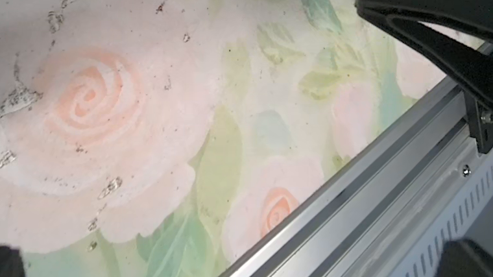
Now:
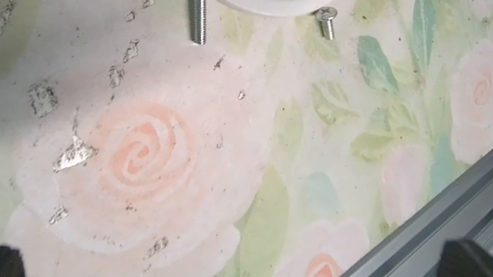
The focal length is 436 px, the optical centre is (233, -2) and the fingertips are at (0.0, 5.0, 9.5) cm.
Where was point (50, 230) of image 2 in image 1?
out of view
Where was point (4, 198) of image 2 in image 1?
out of view
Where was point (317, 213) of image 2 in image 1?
[270, 149]
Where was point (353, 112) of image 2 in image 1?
[300, 52]
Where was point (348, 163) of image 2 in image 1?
[297, 100]
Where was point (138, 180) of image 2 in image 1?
[87, 123]
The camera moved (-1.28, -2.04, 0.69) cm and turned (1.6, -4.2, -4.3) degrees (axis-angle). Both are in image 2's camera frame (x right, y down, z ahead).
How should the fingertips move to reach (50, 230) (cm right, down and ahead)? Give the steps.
Same point in image 1: out of view, so can't triangulate
Estimated depth ≈ 16.1 cm
Right of the camera ≈ -6.7 cm
Down from the camera ≈ 8.0 cm
From the fingertips = (right, down, depth) - fingertips = (-6.7, 8.0, 16.1) - (0.0, 5.0, 9.5) = (-6.7, 3.0, 6.6) cm
Between the fingers? no
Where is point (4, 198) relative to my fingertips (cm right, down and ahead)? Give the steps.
Same point in image 1: out of view, so can't triangulate
Estimated depth ≈ 15.3 cm
Right of the camera ≈ -8.0 cm
Down from the camera ≈ 6.5 cm
From the fingertips = (right, down, depth) - fingertips = (-8.0, 6.5, 15.3) - (0.0, 5.0, 9.5) = (-8.0, 1.5, 5.8) cm
Between the fingers? no
